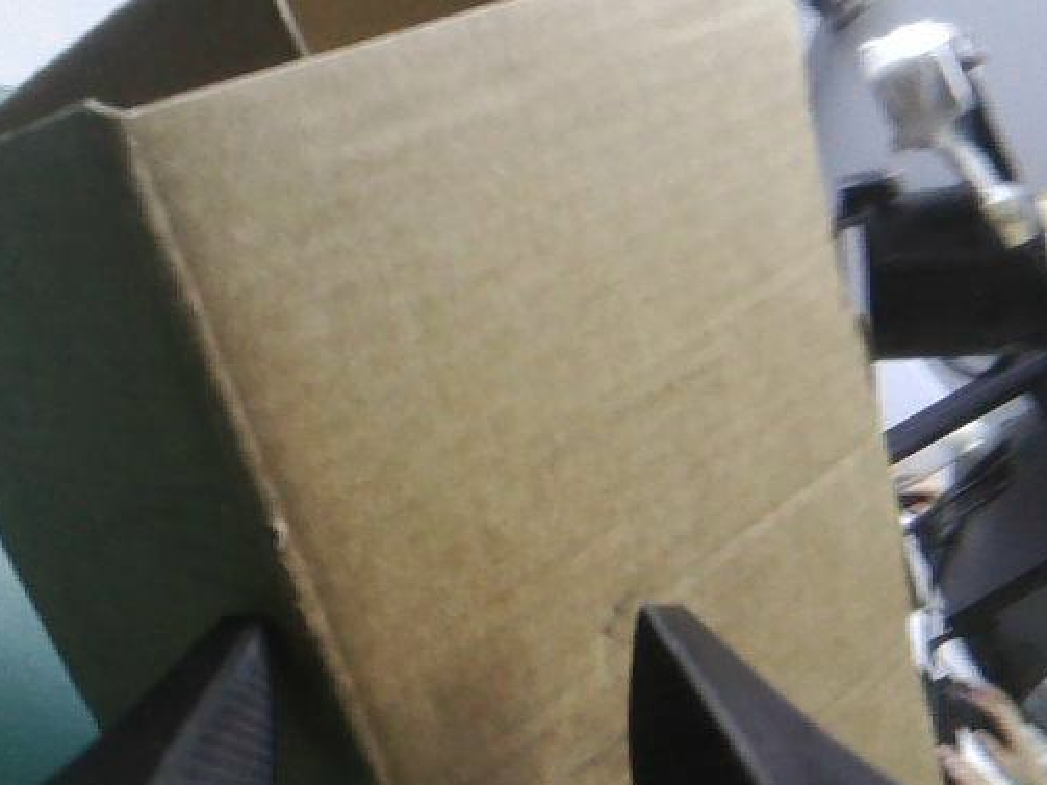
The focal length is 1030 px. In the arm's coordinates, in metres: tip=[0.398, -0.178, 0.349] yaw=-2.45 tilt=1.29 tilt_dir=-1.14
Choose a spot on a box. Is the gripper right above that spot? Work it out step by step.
Box: pixel (517, 384)
Spot straight below the gripper: (450, 690)
Offset right in the image ≈ -0.008 m, after correcting for the viewing angle (in raw pixels, the point is right of the landing spot)
Offset up in the image ≈ 0.028 m
Image right, in the arm's axes = (cos(yaw), sin(yaw)) = (cos(-2.45), sin(-2.45)) = (-0.770, -0.638)
Image up, in the arm's axes = (-sin(yaw), cos(yaw)) = (0.638, -0.770)
Move = offset right · image right + offset up · image up = -0.008 · (-0.770, -0.638) + 0.028 · (0.638, -0.770) = (0.024, -0.016) m
New position = tip + move = (0.398, -0.178) + (0.024, -0.016) = (0.422, -0.194) m
Length of the move = √(0.024² + (-0.016)²) = 0.029 m
Lined up (within 0.02 m)? 0.029 ≥ 0.02, so no
